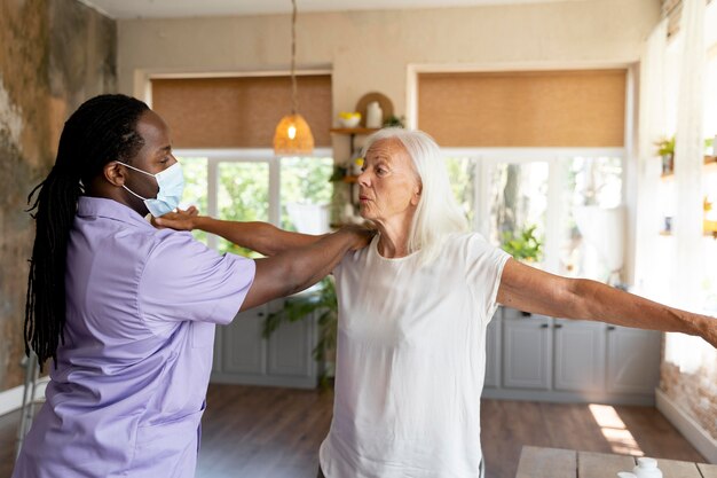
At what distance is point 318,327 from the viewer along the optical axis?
5.72 metres

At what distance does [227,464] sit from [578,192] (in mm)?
3657

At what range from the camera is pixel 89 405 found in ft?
4.32

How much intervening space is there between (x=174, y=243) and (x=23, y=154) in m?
4.25

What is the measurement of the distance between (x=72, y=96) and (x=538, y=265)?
4038 millimetres

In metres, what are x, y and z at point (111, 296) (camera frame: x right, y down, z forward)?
(-0.45, 0.10, 1.28)

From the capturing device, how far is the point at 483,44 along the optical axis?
5.64 meters

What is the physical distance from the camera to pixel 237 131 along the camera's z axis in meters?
6.33

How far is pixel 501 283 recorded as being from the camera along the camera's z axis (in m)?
1.54

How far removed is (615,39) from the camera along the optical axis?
5.45 meters

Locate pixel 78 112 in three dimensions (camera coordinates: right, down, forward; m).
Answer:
(-0.55, -0.25, 1.38)

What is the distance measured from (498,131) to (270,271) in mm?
4736

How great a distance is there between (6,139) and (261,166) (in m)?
2.21

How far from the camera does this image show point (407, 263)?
62.6 inches

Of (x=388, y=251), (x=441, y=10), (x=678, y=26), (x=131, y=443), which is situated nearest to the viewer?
(x=131, y=443)

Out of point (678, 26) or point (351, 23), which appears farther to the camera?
point (351, 23)

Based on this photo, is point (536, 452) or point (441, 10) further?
point (441, 10)

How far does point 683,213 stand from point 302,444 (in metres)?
2.67

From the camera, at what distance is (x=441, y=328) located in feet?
4.93

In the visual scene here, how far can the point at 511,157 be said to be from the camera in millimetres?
5914

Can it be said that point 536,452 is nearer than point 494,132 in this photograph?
Yes

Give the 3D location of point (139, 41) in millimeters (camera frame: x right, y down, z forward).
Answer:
(-1948, -1750, 6215)

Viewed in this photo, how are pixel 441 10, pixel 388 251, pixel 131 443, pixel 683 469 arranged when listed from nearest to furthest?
pixel 131 443 < pixel 388 251 < pixel 683 469 < pixel 441 10
